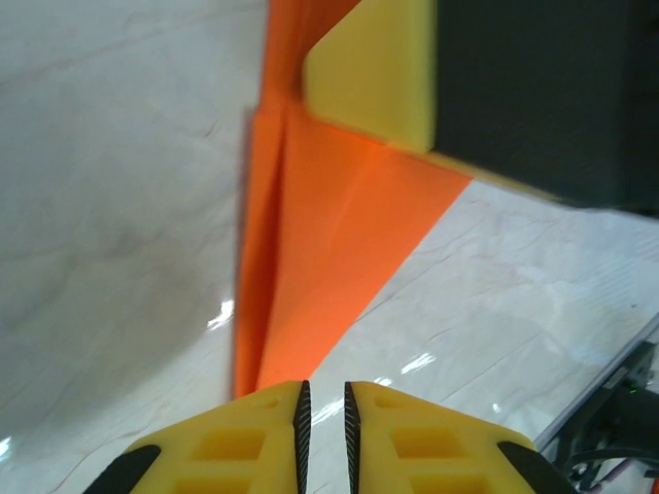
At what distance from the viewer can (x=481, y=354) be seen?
20.6 cm

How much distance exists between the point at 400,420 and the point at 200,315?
0.192 ft

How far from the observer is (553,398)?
290mm

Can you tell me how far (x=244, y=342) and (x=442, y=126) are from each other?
0.078 meters

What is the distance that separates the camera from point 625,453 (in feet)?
1.108

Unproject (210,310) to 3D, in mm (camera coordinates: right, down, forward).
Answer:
(-30, 16, 107)

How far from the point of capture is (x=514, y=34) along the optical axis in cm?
6.7

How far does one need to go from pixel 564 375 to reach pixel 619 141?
11.18 inches

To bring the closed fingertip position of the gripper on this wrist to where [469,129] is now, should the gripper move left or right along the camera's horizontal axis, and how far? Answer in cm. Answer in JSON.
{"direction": "right", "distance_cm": 2.5}

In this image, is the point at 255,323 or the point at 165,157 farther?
the point at 255,323

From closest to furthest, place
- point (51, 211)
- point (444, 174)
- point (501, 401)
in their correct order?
point (51, 211) < point (444, 174) < point (501, 401)

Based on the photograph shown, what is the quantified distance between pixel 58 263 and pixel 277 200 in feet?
0.175

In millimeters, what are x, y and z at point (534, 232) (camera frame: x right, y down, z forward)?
(112, -9, 213)

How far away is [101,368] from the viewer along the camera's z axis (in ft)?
0.304

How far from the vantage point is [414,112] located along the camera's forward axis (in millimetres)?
75

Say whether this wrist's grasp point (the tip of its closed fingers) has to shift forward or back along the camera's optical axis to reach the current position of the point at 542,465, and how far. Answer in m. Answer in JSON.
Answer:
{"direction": "back", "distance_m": 0.036}

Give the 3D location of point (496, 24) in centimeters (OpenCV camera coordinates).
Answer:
(2.9, -3.8, 6.7)

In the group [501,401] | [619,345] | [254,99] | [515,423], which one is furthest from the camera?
[619,345]

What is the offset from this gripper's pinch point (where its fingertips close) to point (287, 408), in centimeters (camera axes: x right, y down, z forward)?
(-0.7, -0.6, -1.8)

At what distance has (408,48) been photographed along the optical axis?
73 mm

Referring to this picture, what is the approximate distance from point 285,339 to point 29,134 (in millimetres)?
82

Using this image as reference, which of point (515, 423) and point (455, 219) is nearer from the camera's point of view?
point (455, 219)

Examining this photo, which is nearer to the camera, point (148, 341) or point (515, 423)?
point (148, 341)

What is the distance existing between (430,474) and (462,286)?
13.4 centimetres

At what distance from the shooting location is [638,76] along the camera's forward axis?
0.065m

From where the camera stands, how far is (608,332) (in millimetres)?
339

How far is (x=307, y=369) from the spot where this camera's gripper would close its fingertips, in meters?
0.041
